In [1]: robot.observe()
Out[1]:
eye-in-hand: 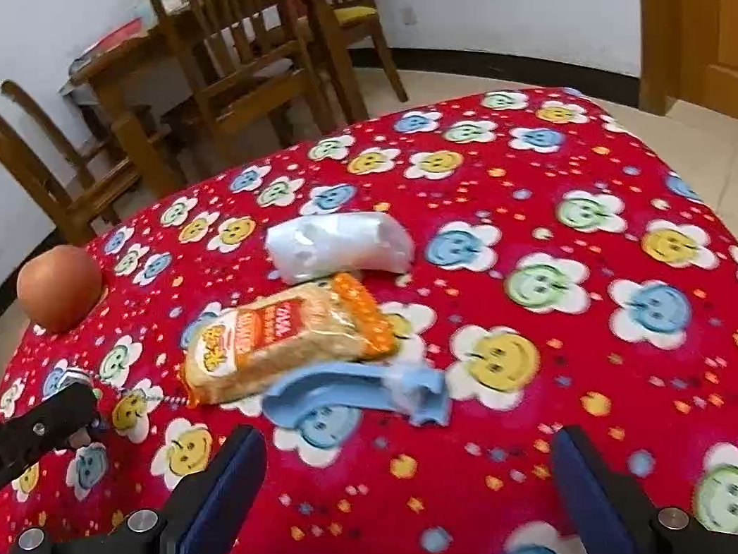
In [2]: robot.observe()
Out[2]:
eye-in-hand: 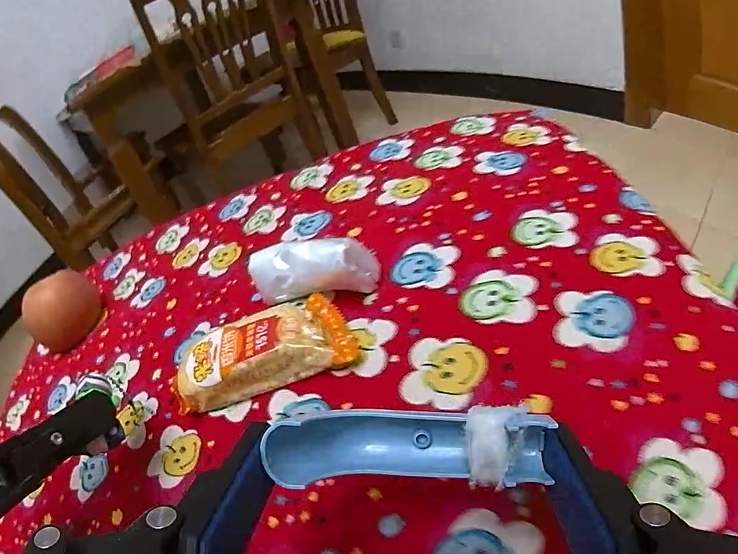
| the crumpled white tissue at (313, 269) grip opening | 0.03 m. |
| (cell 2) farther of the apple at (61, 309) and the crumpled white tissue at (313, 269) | The apple. |
